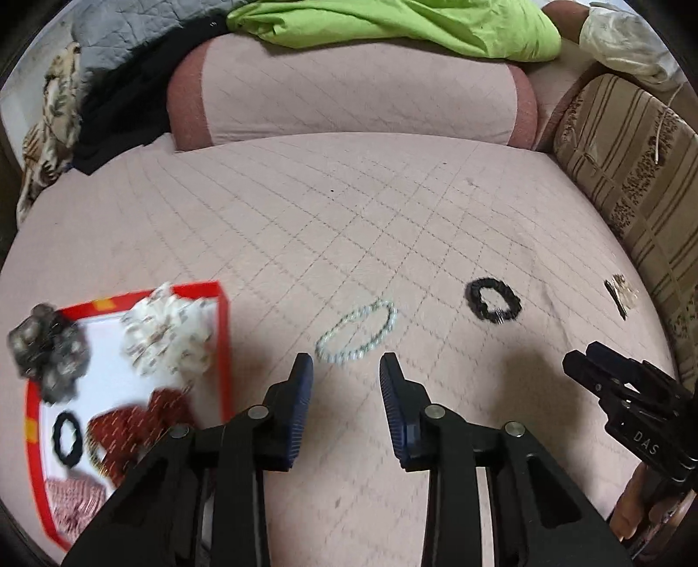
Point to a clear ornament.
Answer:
[621, 294]

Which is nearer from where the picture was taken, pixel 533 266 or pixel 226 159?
pixel 533 266

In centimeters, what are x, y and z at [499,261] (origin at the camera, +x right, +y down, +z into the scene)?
(16.9, -3.4, 26.4)

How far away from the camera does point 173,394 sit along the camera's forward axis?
14.8cm

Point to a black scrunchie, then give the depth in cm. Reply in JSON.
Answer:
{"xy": [493, 300], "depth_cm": 23.8}

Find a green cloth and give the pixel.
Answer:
[392,22]

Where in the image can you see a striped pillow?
(632,174)

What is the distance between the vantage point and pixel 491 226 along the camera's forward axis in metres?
0.292

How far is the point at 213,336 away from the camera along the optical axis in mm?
175

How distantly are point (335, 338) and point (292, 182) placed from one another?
0.209 meters

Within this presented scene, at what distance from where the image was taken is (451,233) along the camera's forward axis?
11.05 inches

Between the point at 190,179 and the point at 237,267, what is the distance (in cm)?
20.4

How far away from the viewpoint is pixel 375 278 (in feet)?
0.797

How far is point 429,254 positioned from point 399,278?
0.153ft

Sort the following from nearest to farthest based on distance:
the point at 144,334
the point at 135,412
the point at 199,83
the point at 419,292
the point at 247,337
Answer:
the point at 135,412 → the point at 144,334 → the point at 247,337 → the point at 419,292 → the point at 199,83

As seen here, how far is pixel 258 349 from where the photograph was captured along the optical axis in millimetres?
201

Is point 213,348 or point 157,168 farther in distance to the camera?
point 157,168

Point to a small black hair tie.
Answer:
(67, 434)

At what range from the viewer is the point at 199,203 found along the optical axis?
288mm

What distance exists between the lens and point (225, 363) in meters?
0.177

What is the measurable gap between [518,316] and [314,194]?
10.28 inches

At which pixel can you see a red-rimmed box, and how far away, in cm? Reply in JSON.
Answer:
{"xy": [224, 340], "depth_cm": 18.8}

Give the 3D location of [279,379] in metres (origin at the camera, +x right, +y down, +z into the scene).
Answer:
(-0.051, 0.066, 0.190)
